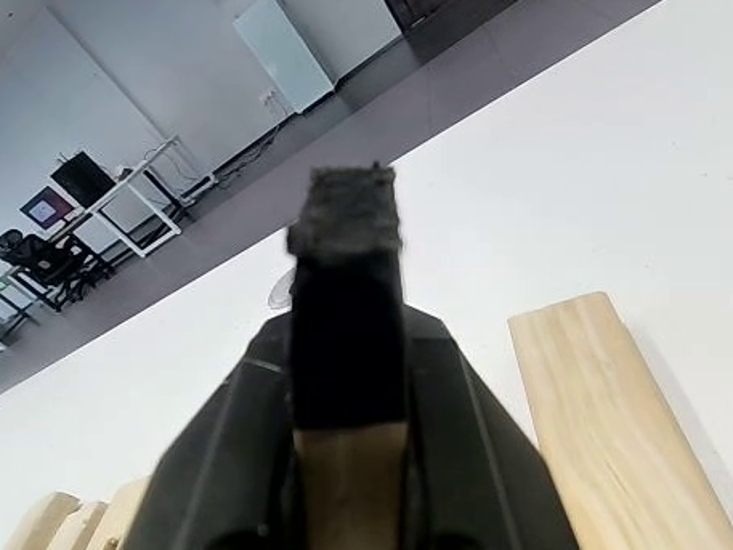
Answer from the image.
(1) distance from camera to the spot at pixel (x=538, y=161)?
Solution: The spot at pixel (x=538, y=161) sits 0.314 m from the camera.
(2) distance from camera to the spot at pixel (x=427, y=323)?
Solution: The spot at pixel (x=427, y=323) sits 0.081 m from the camera.
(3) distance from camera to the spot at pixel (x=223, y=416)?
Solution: The spot at pixel (x=223, y=416) sits 0.065 m from the camera.
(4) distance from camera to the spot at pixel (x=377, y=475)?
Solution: The spot at pixel (x=377, y=475) sits 0.065 m from the camera.
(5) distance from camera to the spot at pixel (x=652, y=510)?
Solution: The spot at pixel (x=652, y=510) sits 0.117 m from the camera.
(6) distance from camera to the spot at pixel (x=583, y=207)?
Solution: The spot at pixel (x=583, y=207) sits 0.254 m from the camera.
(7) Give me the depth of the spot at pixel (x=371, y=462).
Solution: The spot at pixel (x=371, y=462) sits 0.065 m from the camera.
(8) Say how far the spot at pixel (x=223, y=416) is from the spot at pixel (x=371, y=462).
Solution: Going straight from the spot at pixel (x=223, y=416) to the spot at pixel (x=371, y=462) covers 0.021 m.
